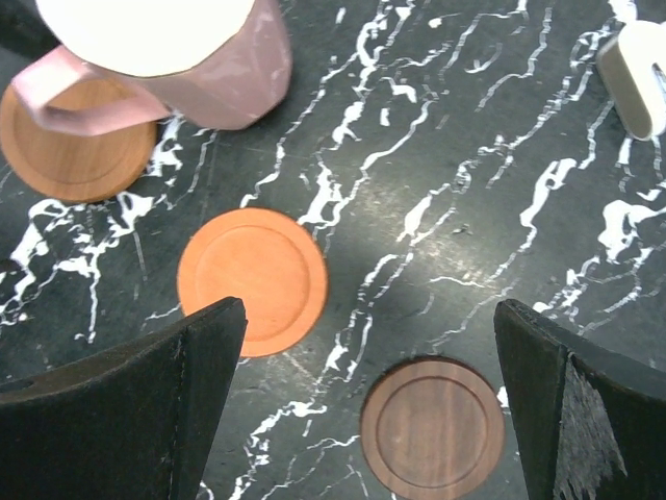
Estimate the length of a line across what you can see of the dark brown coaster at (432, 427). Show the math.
Actual size ≈ 8.9 cm
Opposite edges: (360, 427), (504, 427)
Size in the image = 504 − 360 = 144 px
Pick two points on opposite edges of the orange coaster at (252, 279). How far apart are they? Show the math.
Actual size ≈ 9.0 cm
Opposite edges: (195, 234), (315, 323)
Size in the image = √((315 − 195)² + (323 − 234)²) = 149 px
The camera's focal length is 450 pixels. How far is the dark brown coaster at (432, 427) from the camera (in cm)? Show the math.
Distance from the camera = focal length × actual size / size in the image = 450 × 8.9 / 144 = 27.8 cm
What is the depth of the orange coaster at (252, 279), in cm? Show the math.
Distance from the camera = focal length × actual size / size in the image = 450 × 9.0 / 149 = 27.2 cm
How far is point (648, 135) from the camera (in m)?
0.27
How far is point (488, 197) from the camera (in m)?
0.28
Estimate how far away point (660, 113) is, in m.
0.26
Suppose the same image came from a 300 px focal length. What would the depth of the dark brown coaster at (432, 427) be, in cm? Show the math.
Distance from the camera = focal length × actual size / size in the image = 300 × 8.9 / 144 = 18.5 cm
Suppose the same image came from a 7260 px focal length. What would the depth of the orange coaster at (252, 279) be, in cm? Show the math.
Distance from the camera = focal length × actual size / size in the image = 7260 × 9.0 / 149 = 438.5 cm
